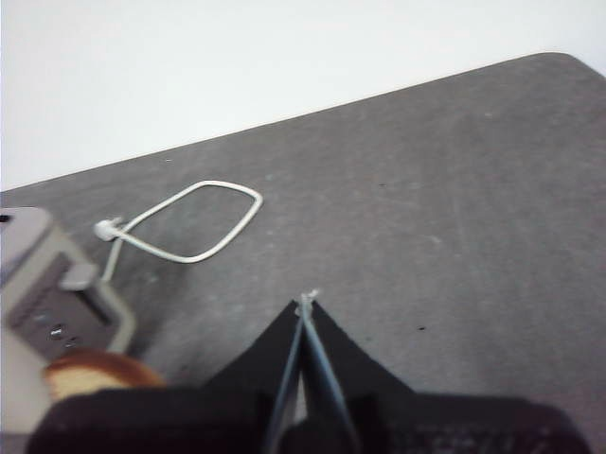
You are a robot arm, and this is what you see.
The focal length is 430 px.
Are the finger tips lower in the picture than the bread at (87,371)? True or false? false
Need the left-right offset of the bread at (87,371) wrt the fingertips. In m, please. 0.154 m to the left
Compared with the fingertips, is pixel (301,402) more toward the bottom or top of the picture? bottom
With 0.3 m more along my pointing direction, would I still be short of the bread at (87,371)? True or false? false
